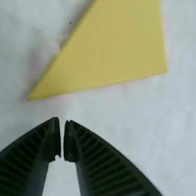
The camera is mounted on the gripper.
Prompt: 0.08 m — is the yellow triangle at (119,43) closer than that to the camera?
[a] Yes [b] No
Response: b

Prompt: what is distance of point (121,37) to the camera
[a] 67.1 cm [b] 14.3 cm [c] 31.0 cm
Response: b

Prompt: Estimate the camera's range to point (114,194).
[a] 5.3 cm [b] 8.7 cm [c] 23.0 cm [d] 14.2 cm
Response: b

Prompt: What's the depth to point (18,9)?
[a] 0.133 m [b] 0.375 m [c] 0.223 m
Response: a

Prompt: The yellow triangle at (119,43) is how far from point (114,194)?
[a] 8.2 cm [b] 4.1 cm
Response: a

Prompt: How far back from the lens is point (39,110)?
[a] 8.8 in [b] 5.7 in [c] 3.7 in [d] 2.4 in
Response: b

